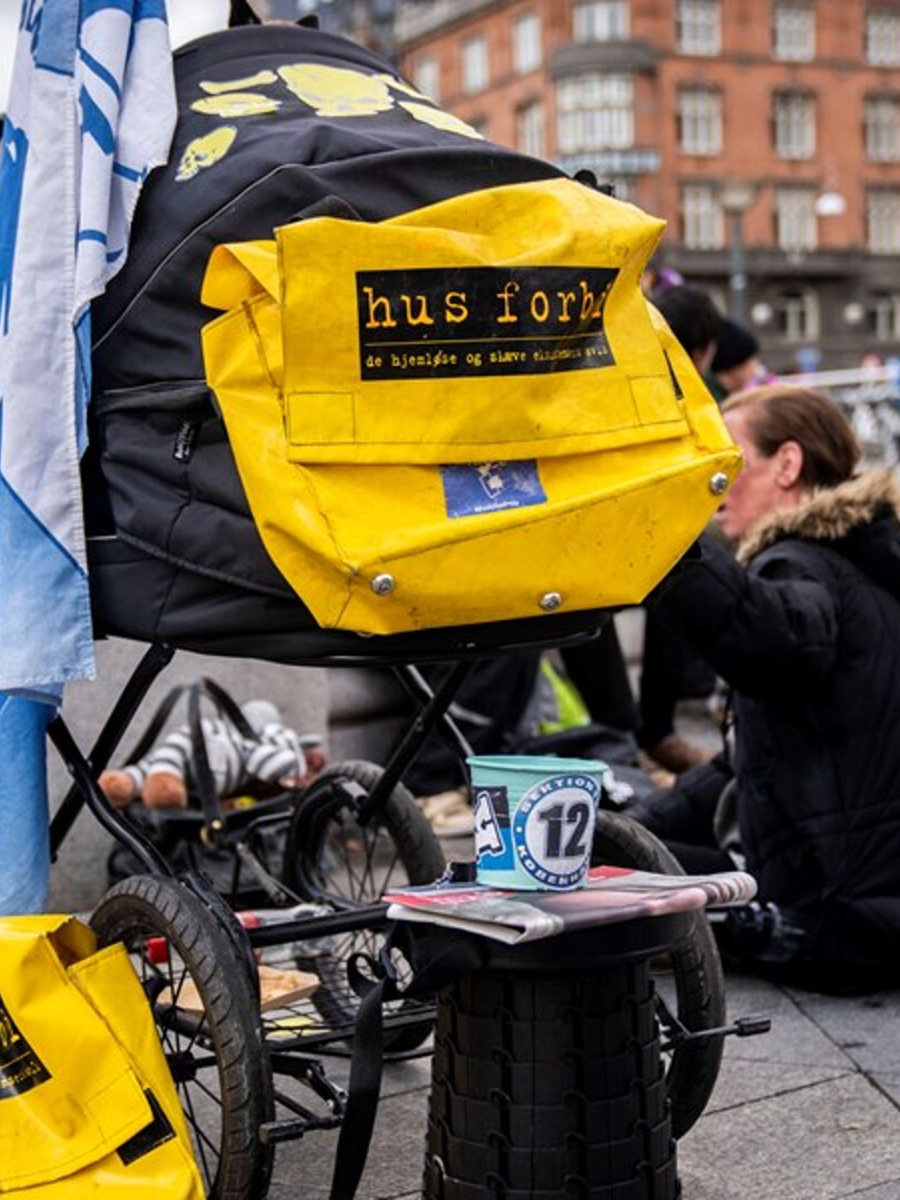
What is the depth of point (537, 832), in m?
2.205
